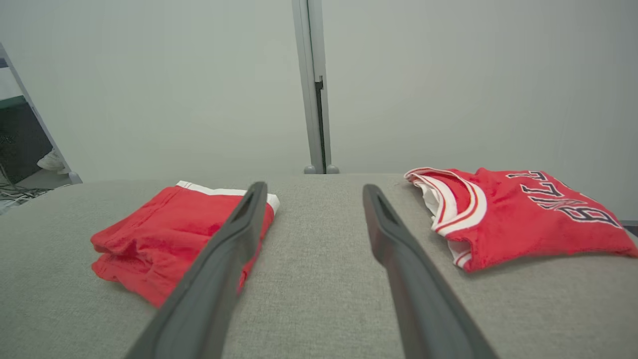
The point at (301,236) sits 11.7 inches from the camera.
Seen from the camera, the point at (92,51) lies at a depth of 27.1 inches.
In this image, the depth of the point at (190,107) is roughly 28.8 inches.
